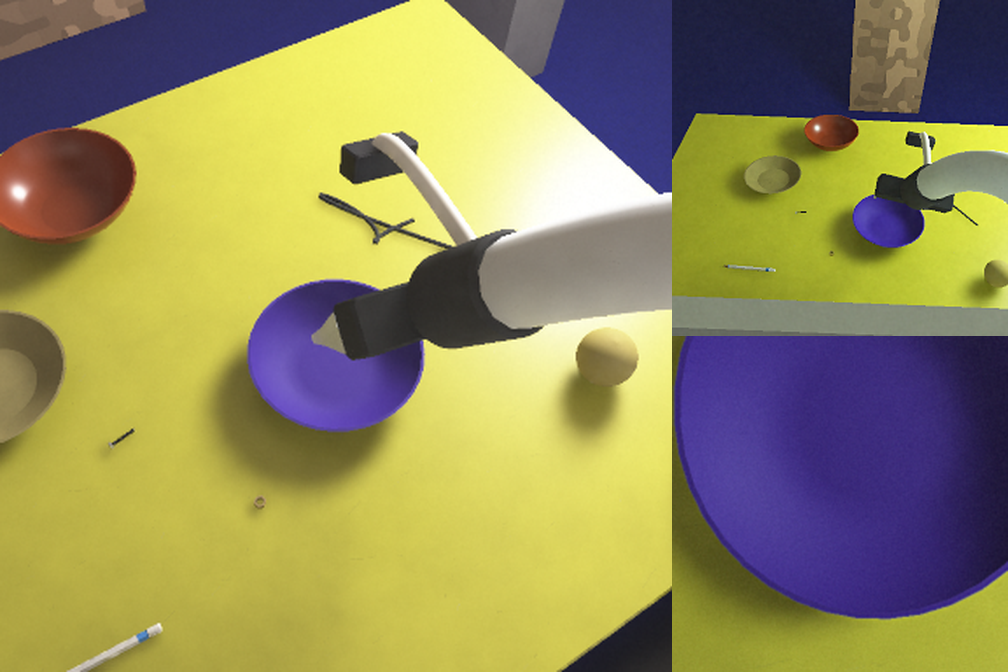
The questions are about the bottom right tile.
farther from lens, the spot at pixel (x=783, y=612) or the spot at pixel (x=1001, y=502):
spot at pixel (x=783, y=612)
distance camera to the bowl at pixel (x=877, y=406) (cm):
23.3
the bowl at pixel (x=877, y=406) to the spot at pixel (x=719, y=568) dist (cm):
12.3
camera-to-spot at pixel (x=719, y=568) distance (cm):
27.3
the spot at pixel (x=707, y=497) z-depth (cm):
23.0
